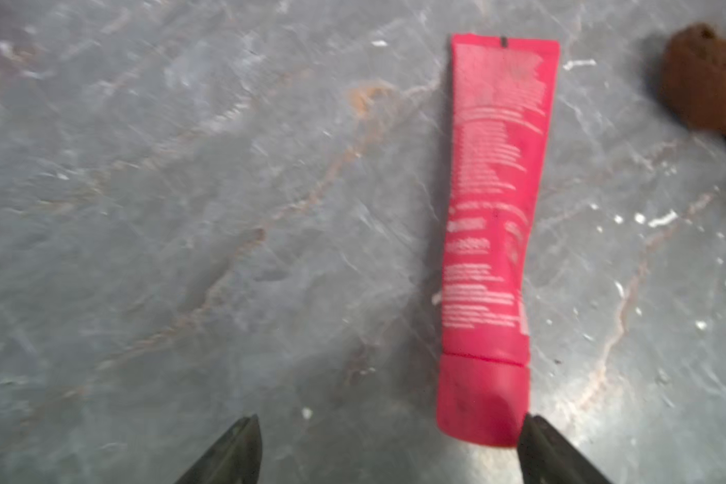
Taking max over x of the image's centre point and the toothpaste tube, which would be picked, the centre or the object? -> The object
Is a leftward sweep from the image centre the one that risks meeting the cap near x=481, y=406? -> No
